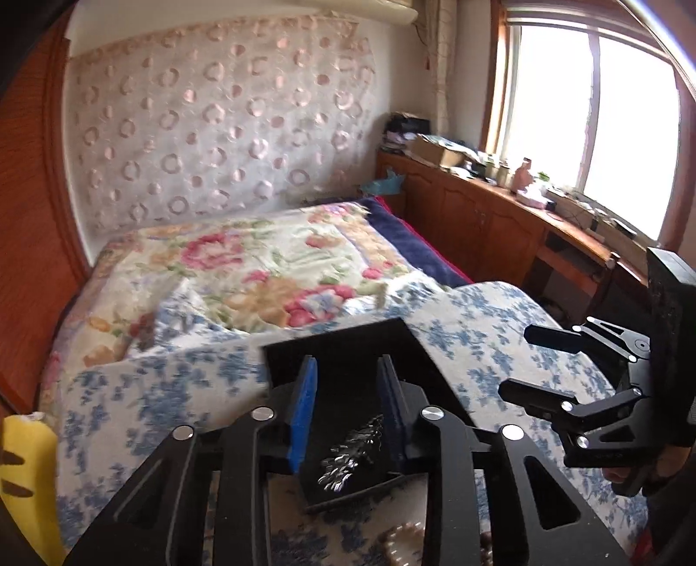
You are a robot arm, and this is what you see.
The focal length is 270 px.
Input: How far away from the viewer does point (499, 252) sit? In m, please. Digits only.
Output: 1.264
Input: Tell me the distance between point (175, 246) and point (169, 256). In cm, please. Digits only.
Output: 7.6
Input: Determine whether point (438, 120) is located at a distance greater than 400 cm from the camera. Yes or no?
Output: No
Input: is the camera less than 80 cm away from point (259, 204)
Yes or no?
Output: No
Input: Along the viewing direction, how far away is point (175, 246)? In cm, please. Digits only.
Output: 96.6
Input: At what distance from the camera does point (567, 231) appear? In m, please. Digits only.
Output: 0.905
